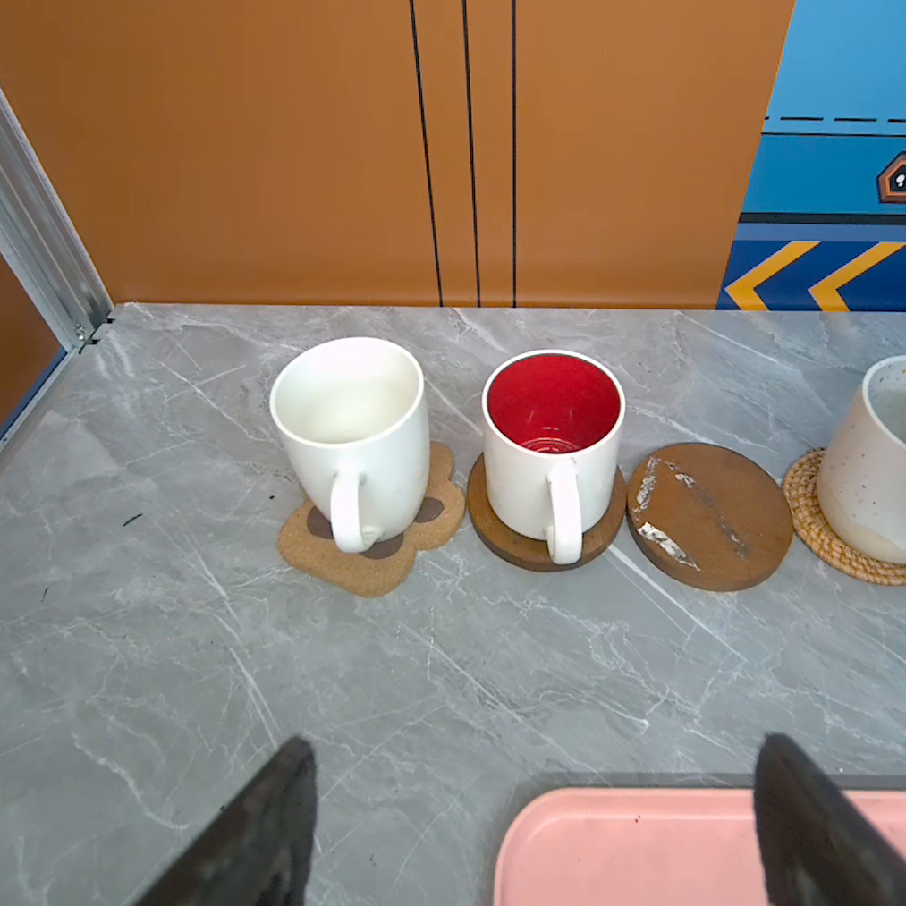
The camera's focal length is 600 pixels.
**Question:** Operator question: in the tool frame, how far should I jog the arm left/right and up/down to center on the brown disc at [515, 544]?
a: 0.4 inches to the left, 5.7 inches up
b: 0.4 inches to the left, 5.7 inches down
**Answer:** b

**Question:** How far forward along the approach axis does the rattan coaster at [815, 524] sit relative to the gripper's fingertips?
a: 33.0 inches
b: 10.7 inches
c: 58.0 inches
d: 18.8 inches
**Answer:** b

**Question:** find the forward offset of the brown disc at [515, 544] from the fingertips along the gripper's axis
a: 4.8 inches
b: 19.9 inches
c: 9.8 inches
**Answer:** c

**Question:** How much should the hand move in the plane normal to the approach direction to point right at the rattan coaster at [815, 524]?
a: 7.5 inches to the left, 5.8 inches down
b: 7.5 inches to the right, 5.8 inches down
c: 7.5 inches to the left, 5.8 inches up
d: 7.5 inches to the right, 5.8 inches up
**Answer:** b

